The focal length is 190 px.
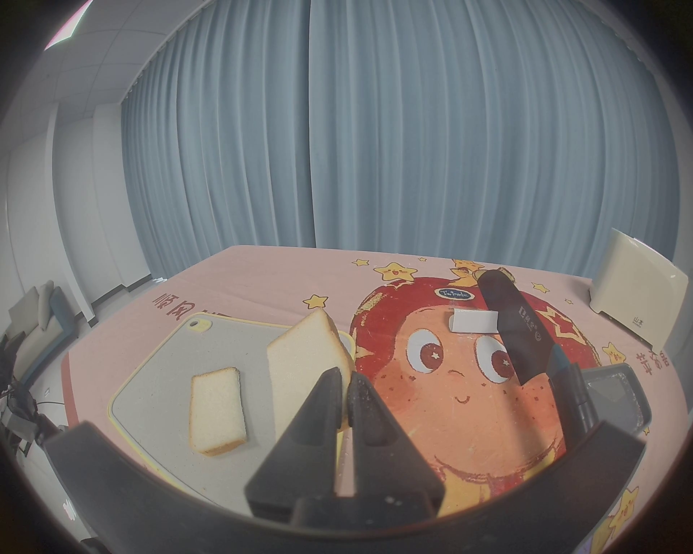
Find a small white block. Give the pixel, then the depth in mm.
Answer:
[474, 320], 196 mm

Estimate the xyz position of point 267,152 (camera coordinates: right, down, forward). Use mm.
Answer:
(-423, -670, 845)

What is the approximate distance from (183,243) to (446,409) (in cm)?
216.5

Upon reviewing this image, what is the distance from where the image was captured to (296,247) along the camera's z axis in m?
0.50

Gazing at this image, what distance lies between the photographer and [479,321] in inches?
7.65

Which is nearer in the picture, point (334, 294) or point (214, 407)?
point (214, 407)

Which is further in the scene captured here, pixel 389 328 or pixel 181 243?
pixel 181 243

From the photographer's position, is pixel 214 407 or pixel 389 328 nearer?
pixel 214 407

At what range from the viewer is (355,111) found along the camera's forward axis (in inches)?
26.21

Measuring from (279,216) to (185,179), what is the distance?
3.262ft

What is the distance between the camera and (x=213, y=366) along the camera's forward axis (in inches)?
6.47

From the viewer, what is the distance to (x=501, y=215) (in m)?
0.70

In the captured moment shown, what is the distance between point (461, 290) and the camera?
0.28 m

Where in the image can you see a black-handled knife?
(520, 325)

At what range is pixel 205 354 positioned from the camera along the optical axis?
17.8 centimetres

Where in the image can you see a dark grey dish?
[614, 393]

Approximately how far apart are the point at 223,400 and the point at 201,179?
5.170 feet

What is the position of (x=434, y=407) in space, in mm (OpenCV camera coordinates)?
(74, 110, 130)

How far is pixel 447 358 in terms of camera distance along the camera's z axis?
17.2 cm

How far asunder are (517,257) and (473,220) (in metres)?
0.34
